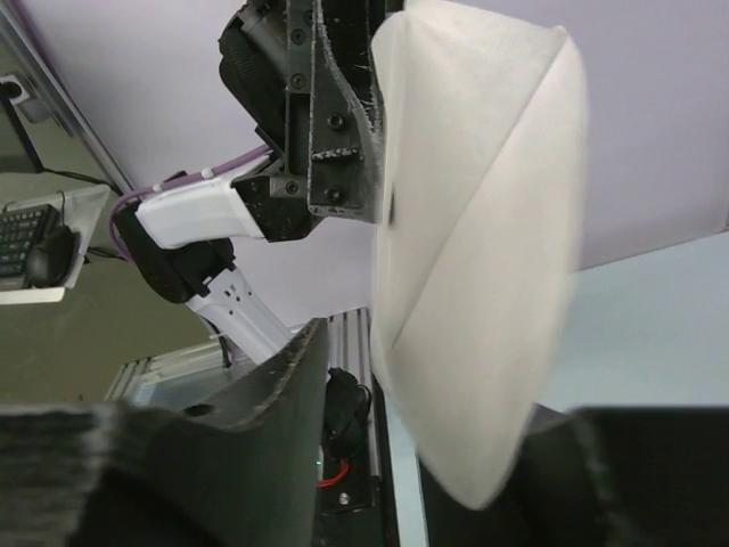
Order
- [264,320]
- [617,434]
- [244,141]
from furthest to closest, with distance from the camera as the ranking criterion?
1. [244,141]
2. [264,320]
3. [617,434]

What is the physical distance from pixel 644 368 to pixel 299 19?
65.2cm

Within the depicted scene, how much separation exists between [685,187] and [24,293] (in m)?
1.089

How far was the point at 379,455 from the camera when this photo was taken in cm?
64.6

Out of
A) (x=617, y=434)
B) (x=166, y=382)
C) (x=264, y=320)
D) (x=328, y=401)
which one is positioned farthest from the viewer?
(x=166, y=382)

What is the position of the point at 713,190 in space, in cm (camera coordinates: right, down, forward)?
(62.7, -15.5, 80.2)

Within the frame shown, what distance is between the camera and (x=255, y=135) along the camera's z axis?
688 mm

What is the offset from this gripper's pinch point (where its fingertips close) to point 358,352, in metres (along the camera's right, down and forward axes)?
(-0.020, 0.125, 0.676)

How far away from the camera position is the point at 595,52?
0.648 metres

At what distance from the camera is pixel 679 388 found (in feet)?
1.938

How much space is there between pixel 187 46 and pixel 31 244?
1.282 ft

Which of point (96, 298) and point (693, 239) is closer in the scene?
point (693, 239)

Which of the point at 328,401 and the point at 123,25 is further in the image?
the point at 123,25

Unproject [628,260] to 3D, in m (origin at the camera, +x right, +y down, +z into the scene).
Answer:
(0.470, -0.029, 0.803)

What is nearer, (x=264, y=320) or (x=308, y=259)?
(x=264, y=320)

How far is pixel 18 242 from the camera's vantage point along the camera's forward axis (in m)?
0.695

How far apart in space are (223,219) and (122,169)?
0.438 meters

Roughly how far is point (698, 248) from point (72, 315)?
2.067m

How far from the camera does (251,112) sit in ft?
0.972

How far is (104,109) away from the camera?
0.652m

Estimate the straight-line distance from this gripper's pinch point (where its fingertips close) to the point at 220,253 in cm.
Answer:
41.6

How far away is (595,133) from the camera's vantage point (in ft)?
2.368

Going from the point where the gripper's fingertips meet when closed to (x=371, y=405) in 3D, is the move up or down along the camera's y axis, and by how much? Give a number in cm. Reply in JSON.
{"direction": "down", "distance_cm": 19.2}

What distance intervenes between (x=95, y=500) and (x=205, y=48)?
2.289ft

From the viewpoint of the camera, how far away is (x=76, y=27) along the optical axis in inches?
23.07

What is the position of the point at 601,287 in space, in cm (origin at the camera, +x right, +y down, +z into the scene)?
(40.6, 2.0, 77.2)

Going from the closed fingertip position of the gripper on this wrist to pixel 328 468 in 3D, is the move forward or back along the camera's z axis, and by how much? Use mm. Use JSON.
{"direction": "back", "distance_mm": 63}
